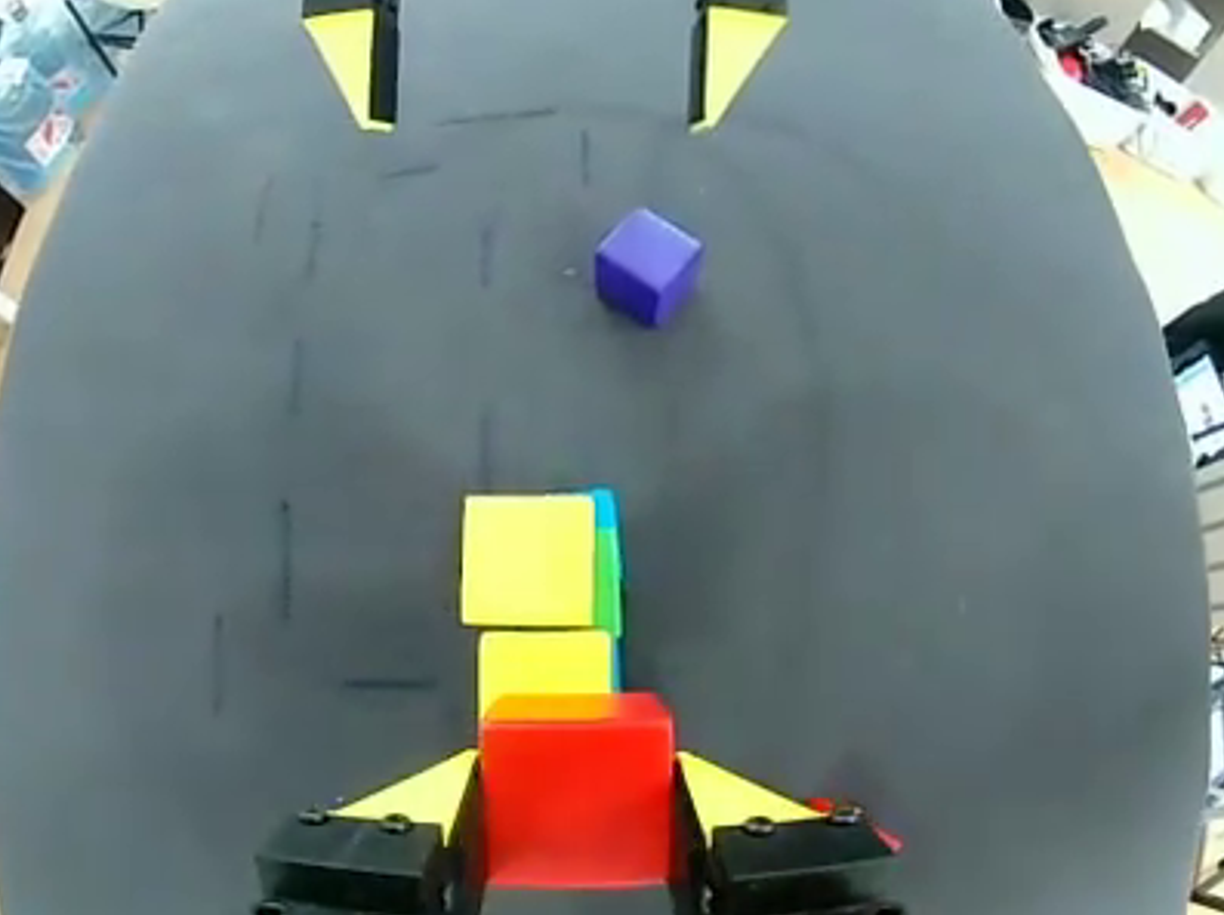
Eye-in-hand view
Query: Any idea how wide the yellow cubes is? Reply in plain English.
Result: About 1.2 in.
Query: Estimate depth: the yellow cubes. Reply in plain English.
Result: Approximately 5.9 in.
